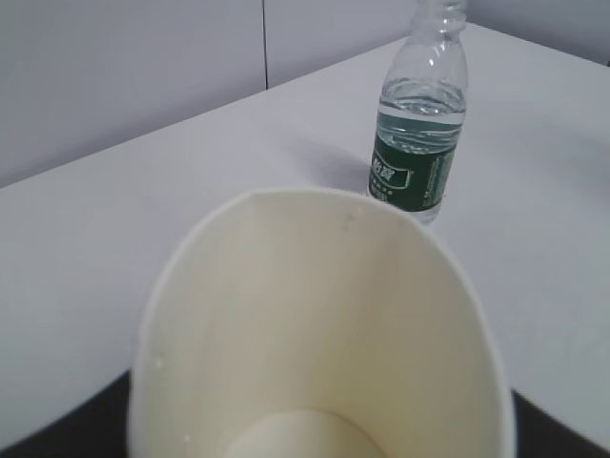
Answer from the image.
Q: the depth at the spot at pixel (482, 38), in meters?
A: 0.738 meters.
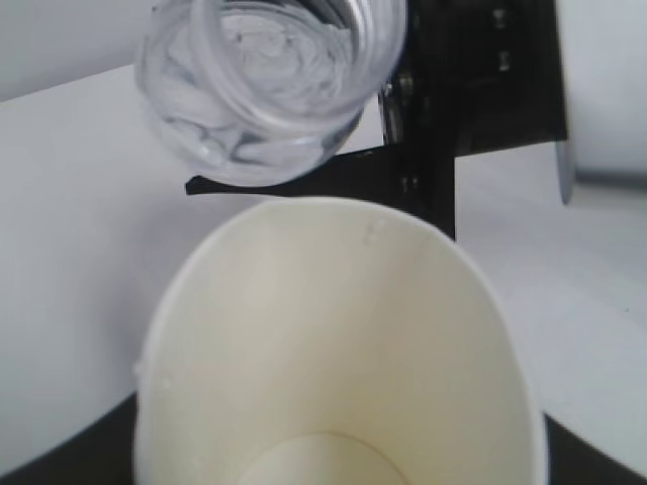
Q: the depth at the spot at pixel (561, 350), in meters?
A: 0.288 meters.
